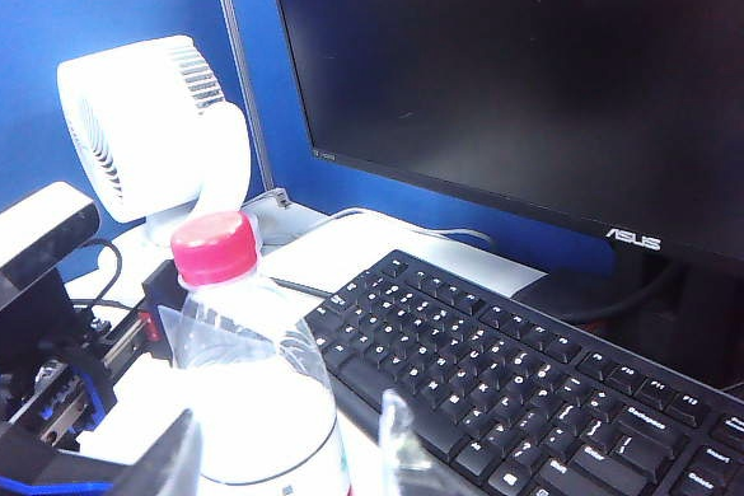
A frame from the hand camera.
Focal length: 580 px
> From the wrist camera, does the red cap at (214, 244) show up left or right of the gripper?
left
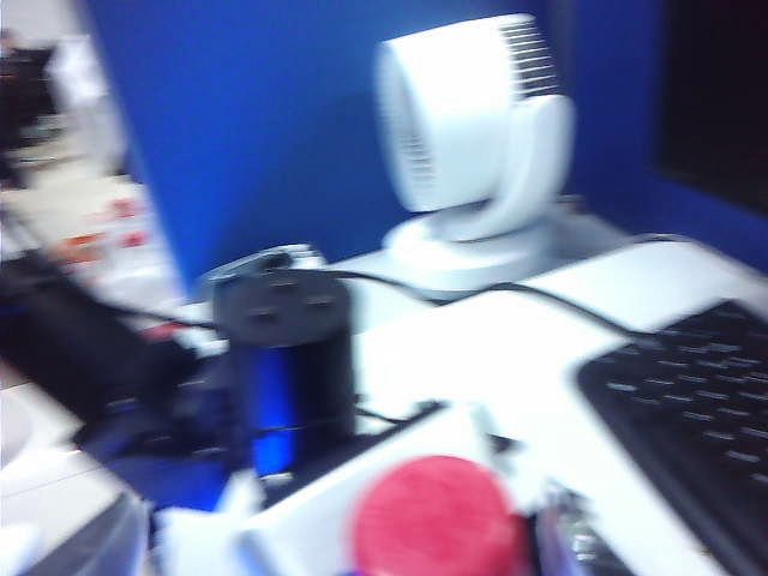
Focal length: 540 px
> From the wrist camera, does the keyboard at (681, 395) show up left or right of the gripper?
right
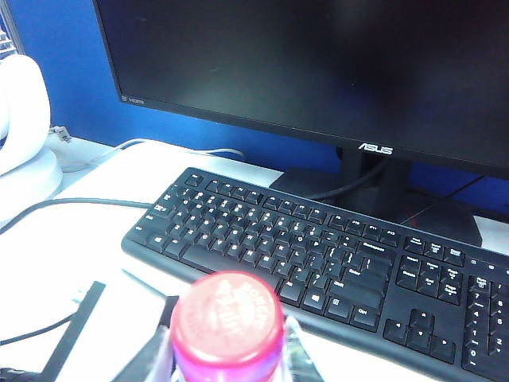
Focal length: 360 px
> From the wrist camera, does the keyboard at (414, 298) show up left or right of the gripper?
right
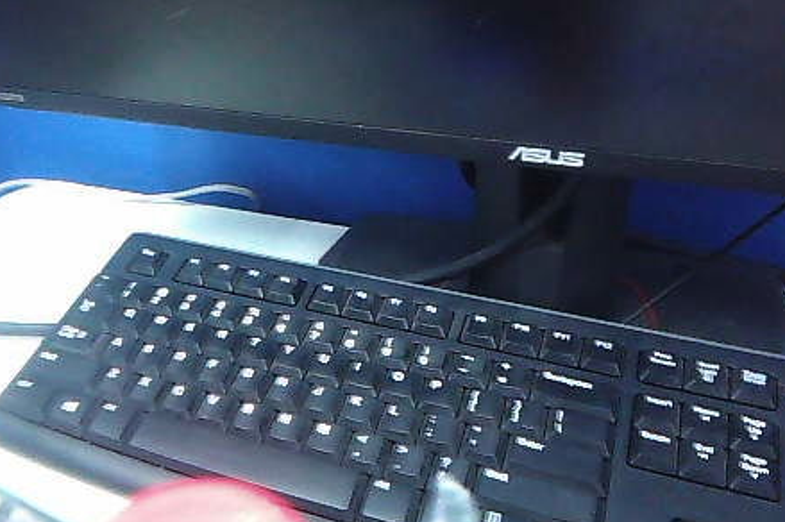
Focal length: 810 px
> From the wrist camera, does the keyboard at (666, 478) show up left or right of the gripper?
right
